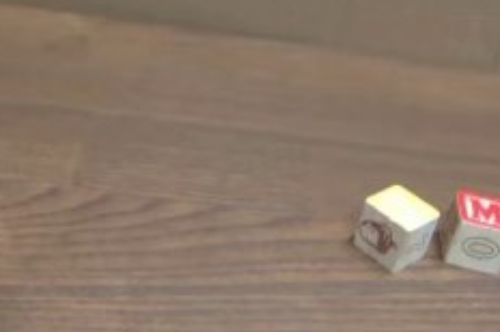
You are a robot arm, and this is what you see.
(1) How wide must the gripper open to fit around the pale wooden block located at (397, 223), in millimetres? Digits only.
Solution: 38
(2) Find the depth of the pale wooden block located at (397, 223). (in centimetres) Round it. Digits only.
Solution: 36
